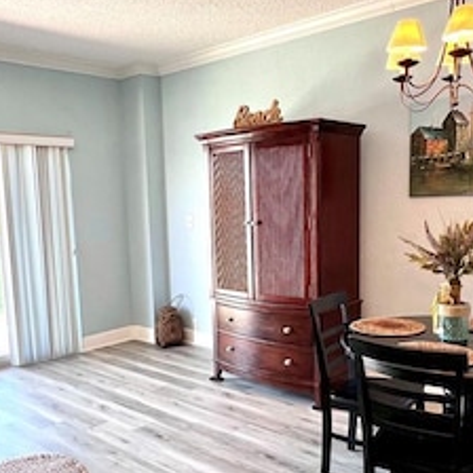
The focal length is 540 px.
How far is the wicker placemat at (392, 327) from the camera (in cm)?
266.2
